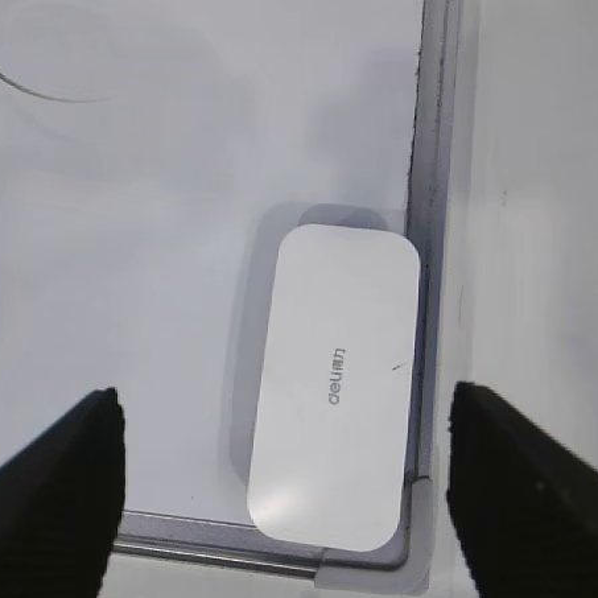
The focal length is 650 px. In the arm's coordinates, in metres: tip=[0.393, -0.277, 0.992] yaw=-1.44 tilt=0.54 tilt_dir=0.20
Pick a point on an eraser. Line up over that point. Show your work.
Eraser: at (335, 386)
Where the gripper would land: (292, 395)
Offset right in the image ≈ 0.018 m
Offset up in the image ≈ 0.004 m
Image right, in the arm's axes = (cos(yaw), sin(yaw)) = (cos(-1.44), sin(-1.44)) = (0.130, -0.991)
Image up, in the arm's axes = (-sin(yaw), cos(yaw)) = (0.991, 0.130)
Move = offset right * image right + offset up * image up = 0.018 * (0.130, -0.991) + 0.004 * (0.991, 0.130) = (0.006, -0.017) m
New position = tip + move = (0.393, -0.277) + (0.006, -0.017) = (0.399, -0.294) m
Distance to move = sqrt(0.006^2 + (-0.017)^2) = 0.018 m
Lined up before the move (within 0.02 m)? 0.018 < 0.02, so yes
